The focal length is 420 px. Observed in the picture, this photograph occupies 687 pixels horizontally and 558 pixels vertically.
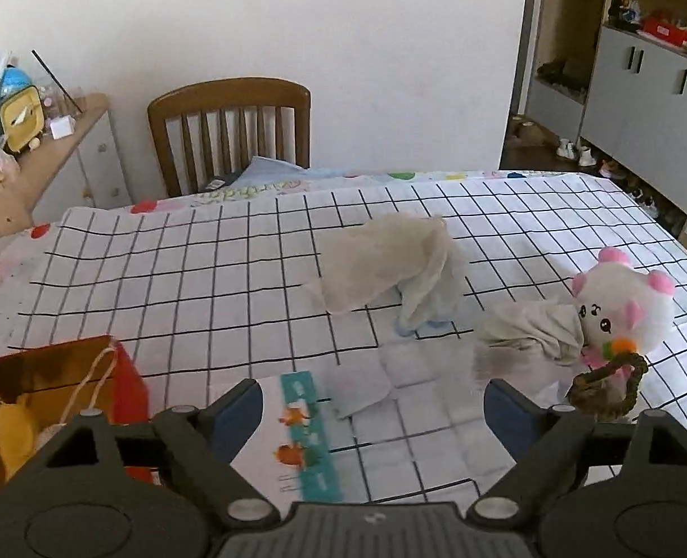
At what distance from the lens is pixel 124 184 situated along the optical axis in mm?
1108

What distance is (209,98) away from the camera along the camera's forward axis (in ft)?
3.277

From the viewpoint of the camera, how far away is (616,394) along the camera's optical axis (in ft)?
0.932

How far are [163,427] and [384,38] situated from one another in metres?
1.243

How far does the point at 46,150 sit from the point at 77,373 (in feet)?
2.307

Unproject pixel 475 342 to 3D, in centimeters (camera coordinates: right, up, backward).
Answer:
(12.2, -5.9, -37.6)

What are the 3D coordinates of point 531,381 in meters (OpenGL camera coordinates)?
(0.153, -0.084, -0.313)

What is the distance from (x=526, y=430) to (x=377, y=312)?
306 mm

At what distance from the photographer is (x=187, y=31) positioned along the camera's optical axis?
0.939 meters

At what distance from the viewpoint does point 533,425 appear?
0.099 meters

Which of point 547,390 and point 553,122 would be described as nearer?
point 547,390

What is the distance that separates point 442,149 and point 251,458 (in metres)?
1.301

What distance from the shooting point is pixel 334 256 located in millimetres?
423

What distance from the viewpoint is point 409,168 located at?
139.0 centimetres

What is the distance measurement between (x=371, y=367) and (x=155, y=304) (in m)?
0.238

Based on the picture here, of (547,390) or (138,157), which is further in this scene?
(138,157)

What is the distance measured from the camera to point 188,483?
68 mm

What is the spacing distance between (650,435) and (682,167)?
237.8 cm

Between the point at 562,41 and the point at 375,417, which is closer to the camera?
the point at 375,417

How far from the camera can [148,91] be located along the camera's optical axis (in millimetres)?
1013

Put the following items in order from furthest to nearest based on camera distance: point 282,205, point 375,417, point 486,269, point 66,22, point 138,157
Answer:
point 138,157, point 66,22, point 282,205, point 486,269, point 375,417

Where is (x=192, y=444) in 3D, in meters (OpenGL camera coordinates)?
(-0.033, -0.036, -0.083)

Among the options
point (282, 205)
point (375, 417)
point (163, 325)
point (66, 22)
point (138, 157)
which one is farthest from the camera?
point (138, 157)
